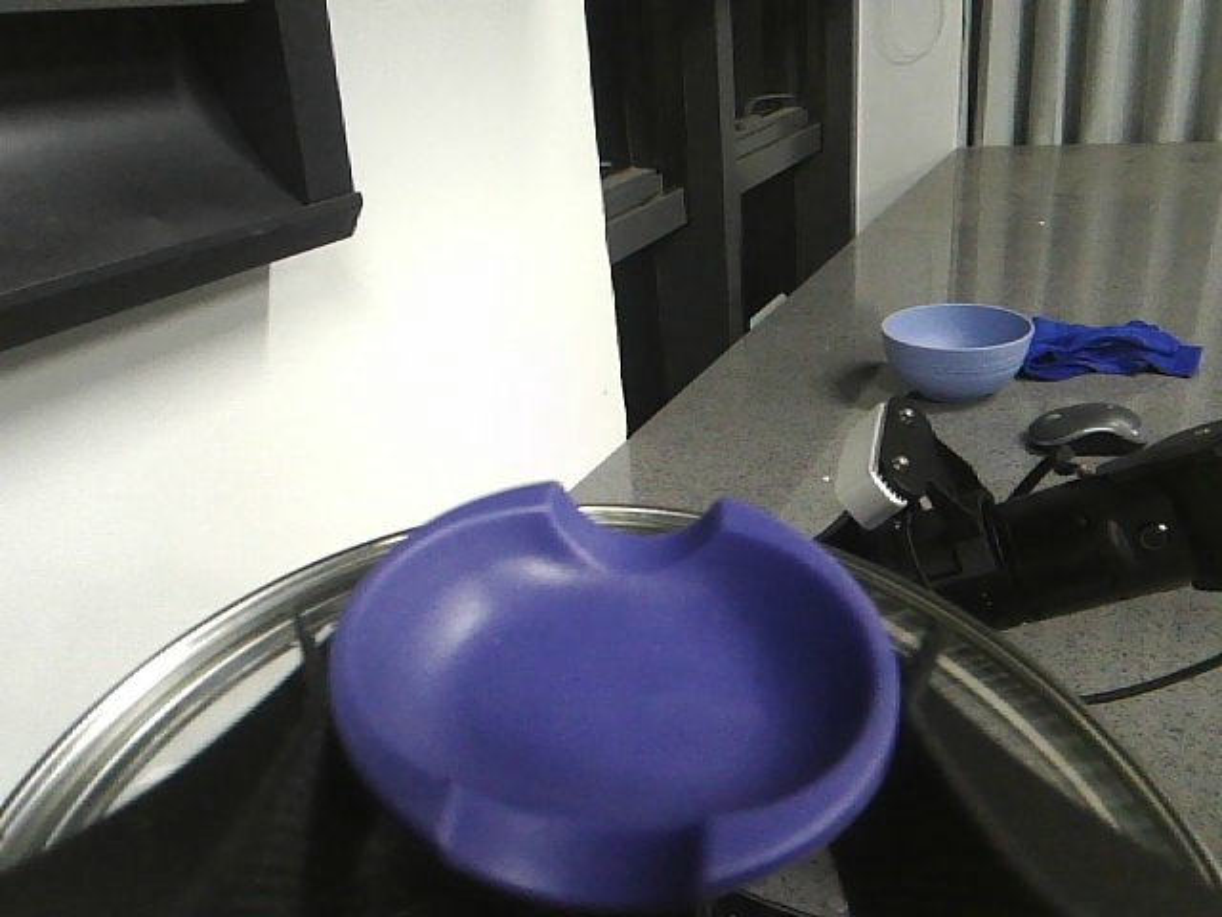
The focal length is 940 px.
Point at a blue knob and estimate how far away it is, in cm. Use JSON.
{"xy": [611, 698], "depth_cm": 8.9}
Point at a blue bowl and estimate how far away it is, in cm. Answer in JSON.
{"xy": [957, 352], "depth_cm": 90.5}
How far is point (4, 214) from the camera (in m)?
0.37
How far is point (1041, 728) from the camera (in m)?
0.16
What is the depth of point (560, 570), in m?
0.10
